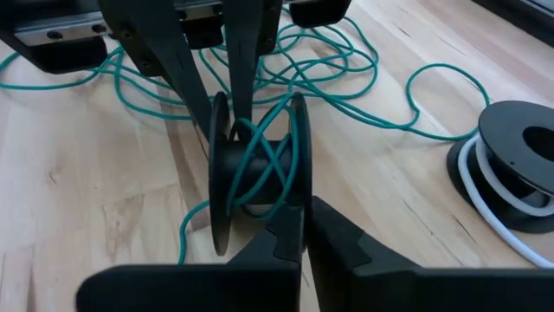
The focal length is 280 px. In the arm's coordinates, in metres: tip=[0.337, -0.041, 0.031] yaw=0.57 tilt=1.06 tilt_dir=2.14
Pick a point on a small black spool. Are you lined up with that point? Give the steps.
Small black spool: at (516, 122)
Where the gripper would land if it went straight down: (305, 205)
Error right in the image ≈ 0.117 m
Error up in the image ≈ 0.055 m
Image right, in the arm's axes = (cos(yaw), sin(yaw)) = (cos(0.57), sin(0.57)) = (0.842, 0.540)
Image up, in the arm's axes = (-sin(yaw), cos(yaw)) = (-0.540, 0.842)
Move = error right × image right + error up × image up = 0.117 × (0.842, 0.540) + 0.055 × (-0.540, 0.842) = (0.069, 0.109) m
New position = tip + move = (0.337, -0.041) + (0.069, 0.109) = (0.406, 0.068) m
Distance to move = √(0.069² + 0.109²) = 0.129 m
Lined up (within 0.02 m)? 0.129 ≥ 0.02, so no
